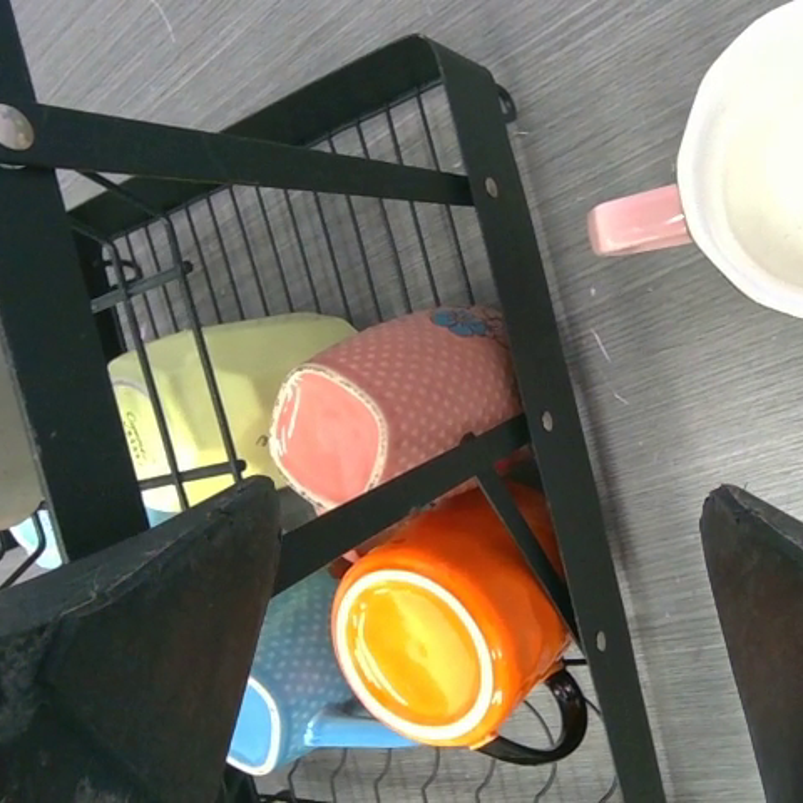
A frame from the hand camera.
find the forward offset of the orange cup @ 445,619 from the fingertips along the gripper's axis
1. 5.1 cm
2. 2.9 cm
2
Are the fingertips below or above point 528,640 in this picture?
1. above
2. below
1
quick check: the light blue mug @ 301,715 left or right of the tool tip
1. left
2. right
1
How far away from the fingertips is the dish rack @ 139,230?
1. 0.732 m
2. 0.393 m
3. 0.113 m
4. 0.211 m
2
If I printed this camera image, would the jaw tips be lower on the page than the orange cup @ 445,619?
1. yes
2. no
2
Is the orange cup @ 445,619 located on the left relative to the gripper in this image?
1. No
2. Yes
2
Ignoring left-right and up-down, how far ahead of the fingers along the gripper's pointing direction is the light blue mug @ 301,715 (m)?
0.011 m
